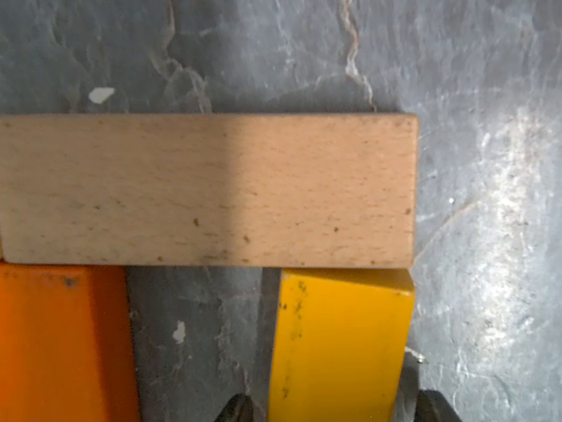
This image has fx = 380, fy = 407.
Where in the image can you see the yellow block?
Answer: (339, 329)
Locate a tan block and estimate the distance from the camera (mm).
Answer: (203, 187), 79 mm
Looking at the image, how far left or right of the fingertips is the orange block at (55, 381)? Give it in mm. Reply in plain English.
Answer: In the left-right direction, the orange block at (55, 381) is displaced from the claw by 66 mm to the left.
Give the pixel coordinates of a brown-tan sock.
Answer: I'd need a view that shows the brown-tan sock, and this one doesn't.
